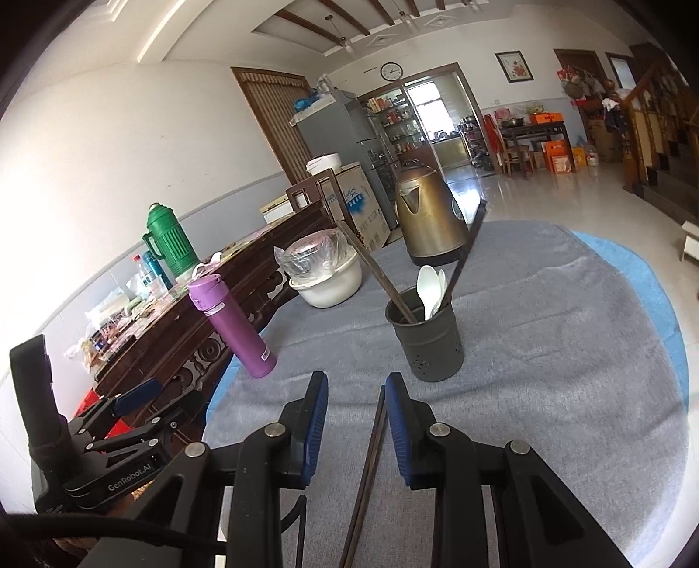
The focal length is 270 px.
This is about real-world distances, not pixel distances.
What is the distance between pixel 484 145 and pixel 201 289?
484.3 centimetres

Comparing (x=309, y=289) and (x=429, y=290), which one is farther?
(x=309, y=289)

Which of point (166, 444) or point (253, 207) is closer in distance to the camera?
point (166, 444)

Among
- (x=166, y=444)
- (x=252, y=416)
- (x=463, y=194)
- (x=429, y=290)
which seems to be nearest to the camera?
(x=166, y=444)

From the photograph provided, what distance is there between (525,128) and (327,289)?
3908 millimetres

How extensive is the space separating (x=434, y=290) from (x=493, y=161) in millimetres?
4515

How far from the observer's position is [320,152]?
268.8cm

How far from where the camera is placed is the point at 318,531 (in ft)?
0.681

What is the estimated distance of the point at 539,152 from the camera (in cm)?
283.4

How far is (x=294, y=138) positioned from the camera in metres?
2.551

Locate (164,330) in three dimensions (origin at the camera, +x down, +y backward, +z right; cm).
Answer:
(4.8, -47.5, -40.9)

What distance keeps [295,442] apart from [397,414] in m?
0.039

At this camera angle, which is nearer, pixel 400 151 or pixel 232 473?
pixel 232 473

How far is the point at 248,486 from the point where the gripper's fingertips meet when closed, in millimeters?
81

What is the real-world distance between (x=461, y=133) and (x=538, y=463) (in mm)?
4984

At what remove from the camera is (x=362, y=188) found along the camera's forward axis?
237.7 centimetres

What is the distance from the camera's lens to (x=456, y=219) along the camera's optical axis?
52.6cm

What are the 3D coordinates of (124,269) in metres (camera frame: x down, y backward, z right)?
(-0.213, -1.072, -1.261)

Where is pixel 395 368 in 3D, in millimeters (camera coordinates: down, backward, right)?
(86, -375, 60)

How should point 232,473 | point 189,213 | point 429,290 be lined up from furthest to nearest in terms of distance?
1. point 189,213
2. point 429,290
3. point 232,473

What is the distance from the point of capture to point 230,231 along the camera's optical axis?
1.787 meters

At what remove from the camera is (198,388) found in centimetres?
53.5

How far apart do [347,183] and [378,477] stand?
2.255 meters

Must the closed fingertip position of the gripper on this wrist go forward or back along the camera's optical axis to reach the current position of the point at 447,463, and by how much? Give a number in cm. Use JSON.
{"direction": "back", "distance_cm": 6.5}

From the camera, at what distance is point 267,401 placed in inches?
16.78

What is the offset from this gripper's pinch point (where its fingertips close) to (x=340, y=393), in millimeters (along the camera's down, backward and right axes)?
(87, -249, -19)

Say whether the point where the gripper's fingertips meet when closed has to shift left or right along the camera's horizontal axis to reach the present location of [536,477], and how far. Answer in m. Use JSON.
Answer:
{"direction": "right", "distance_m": 0.052}
